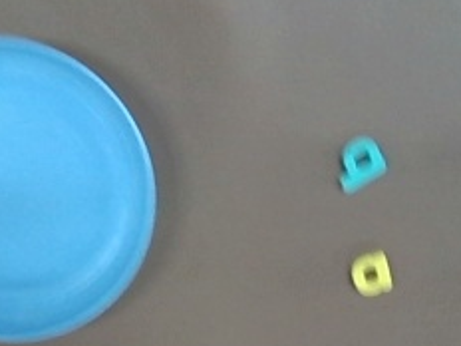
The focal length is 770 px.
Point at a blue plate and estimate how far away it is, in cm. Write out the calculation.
Location: (2, 179)
Edges: (0, 36), (0, 341)
Apparent span = 341 - 36 = 305 px
Real span: about 20.1 cm
Distance = focal length * real span / apparent span = 770 * 20.1 / 305 = 50.7 cm
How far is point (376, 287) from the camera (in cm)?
52.9
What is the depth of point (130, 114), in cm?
50.6
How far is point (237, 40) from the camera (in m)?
0.492
